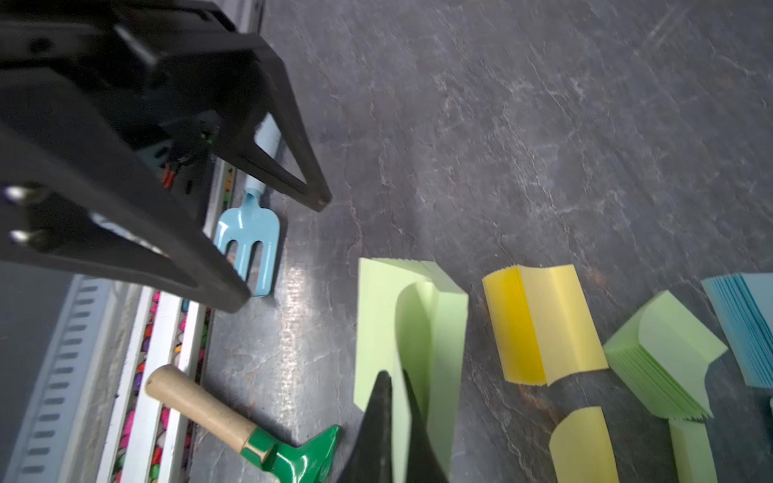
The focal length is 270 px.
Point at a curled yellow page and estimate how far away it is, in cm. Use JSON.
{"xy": [548, 346], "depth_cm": 20.5}
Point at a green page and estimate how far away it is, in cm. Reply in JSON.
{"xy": [693, 457], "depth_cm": 19.3}
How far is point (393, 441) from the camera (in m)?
0.069
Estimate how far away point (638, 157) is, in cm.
27.2
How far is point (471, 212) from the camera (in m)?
0.261
